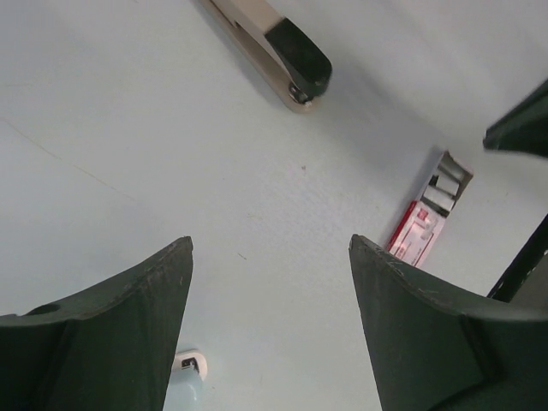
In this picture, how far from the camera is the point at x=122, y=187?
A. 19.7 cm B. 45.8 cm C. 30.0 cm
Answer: C
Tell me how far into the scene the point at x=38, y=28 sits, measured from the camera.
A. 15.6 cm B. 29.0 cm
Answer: B
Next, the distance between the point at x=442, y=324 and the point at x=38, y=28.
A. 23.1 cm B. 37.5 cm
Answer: B
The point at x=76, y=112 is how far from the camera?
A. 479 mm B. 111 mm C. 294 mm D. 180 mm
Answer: C
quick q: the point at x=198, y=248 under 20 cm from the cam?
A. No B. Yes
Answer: A
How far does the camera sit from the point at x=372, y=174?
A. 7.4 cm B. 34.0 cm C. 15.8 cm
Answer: B
